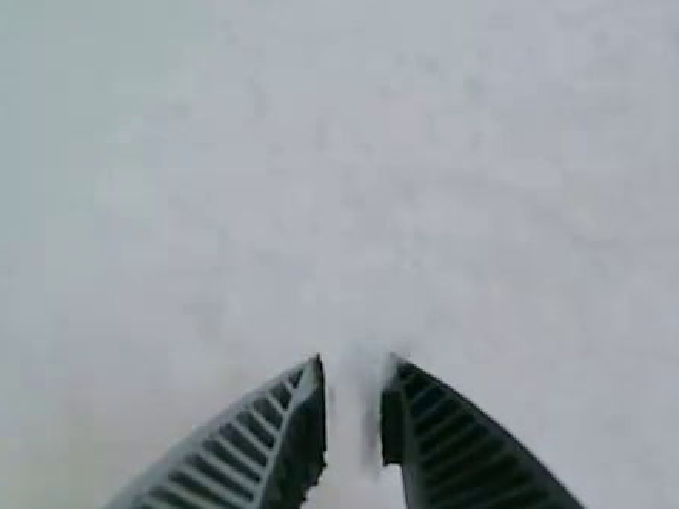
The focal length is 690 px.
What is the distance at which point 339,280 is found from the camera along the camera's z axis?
194mm

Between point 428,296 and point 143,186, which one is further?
point 143,186

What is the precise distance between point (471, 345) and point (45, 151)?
6.86 inches

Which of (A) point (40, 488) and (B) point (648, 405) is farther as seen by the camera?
(A) point (40, 488)

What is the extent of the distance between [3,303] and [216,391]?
0.089m

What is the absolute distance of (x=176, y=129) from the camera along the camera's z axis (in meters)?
0.239

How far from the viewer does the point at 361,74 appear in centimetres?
22.1

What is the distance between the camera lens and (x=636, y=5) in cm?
19.6

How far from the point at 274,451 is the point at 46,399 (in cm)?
13.5

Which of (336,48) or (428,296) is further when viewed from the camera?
(336,48)

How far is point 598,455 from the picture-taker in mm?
154

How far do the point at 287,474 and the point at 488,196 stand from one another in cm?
10.9

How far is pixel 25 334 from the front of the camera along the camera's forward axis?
0.226 meters

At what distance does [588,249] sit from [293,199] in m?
0.087

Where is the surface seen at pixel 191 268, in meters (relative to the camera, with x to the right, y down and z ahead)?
(-0.045, 0.004, 0.214)

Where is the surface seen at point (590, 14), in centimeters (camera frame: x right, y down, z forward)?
(7.3, -7.0, 20.0)

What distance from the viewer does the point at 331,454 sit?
17.6 centimetres

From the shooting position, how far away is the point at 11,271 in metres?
0.239

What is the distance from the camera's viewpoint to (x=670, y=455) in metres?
0.149

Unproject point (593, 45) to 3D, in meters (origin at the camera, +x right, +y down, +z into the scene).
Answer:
(0.073, -0.060, 0.196)

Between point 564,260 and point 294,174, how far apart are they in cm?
8.6
